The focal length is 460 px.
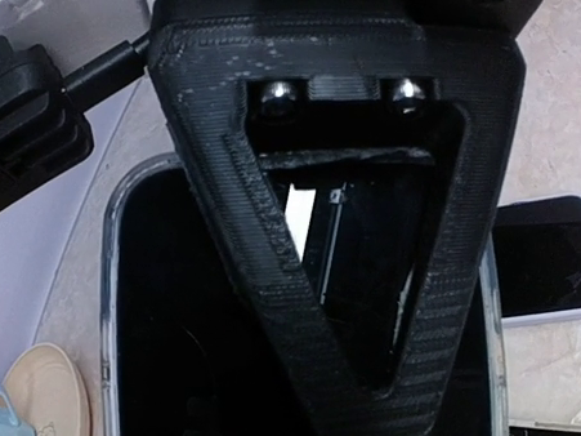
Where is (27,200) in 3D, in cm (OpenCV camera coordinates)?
(-34.7, -2.7, 53.4)

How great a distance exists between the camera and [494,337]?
7.4 cm

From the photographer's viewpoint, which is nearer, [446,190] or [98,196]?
[446,190]

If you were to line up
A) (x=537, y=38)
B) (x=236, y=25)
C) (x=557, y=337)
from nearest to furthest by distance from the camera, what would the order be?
(x=236, y=25), (x=557, y=337), (x=537, y=38)

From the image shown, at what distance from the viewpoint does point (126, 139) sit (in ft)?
1.945

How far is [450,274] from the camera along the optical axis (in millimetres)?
68

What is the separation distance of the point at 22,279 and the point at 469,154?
0.587 m

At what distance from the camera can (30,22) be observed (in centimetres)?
8.3

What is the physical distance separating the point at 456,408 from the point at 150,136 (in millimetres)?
551

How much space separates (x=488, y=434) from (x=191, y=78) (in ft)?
0.258

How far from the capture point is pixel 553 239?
0.761 ft

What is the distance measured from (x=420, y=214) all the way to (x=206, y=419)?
52mm

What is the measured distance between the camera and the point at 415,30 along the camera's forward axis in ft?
0.226

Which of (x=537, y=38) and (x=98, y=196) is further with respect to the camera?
(x=98, y=196)

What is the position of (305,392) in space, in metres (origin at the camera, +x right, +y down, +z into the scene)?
(0.002, 0.026, 0.066)

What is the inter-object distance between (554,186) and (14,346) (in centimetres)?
59.4

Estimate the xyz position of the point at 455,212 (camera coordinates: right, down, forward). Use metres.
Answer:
(0.026, -0.001, 0.069)

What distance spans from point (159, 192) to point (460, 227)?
0.054 meters

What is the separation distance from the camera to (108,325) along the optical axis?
77 millimetres

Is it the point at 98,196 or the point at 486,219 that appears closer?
the point at 486,219

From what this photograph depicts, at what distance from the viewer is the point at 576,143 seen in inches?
10.28

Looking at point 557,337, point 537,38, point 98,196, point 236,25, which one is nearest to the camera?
point 236,25

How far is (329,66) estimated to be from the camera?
0.068 meters
